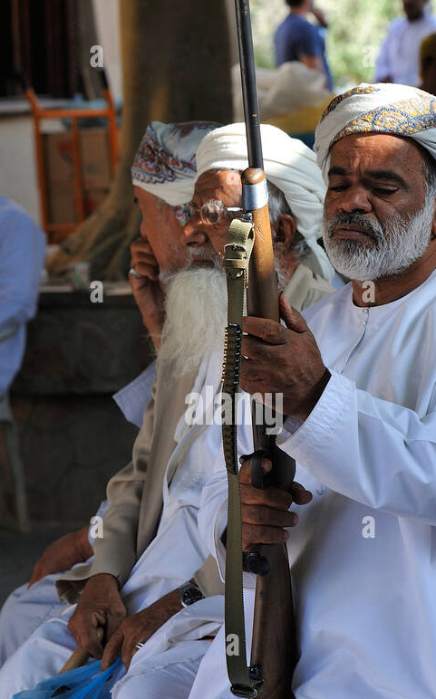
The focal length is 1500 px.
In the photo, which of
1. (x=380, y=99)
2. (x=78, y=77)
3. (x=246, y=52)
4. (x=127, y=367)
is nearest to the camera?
(x=246, y=52)

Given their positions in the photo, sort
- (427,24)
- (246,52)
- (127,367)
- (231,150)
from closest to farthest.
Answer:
(246,52) → (231,150) → (127,367) → (427,24)

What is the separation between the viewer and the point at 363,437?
2.21 metres

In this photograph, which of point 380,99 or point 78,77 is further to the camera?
point 78,77

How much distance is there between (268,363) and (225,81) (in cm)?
640

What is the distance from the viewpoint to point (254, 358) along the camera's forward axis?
2176mm

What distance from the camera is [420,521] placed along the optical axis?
234cm

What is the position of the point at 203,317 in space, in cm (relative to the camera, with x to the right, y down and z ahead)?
(-3, -7, 338)

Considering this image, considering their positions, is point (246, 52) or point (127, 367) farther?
point (127, 367)

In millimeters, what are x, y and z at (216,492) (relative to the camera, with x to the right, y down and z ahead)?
(-3, 266, 2781)

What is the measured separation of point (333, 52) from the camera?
2822 cm

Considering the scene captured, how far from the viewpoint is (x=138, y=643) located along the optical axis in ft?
10.1

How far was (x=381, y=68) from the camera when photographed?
12.0 metres

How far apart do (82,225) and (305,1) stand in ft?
14.5

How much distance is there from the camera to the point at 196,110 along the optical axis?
826 cm

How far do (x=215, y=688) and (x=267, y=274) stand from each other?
0.77 m

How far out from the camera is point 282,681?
2.42m

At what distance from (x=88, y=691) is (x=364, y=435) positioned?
1073 mm

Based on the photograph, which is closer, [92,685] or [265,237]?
[265,237]

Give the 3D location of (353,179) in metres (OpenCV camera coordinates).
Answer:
(0.23, -0.29, 2.61)

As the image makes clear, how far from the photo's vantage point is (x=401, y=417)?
7.42ft

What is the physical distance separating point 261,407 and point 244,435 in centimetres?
59

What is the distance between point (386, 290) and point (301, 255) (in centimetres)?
76
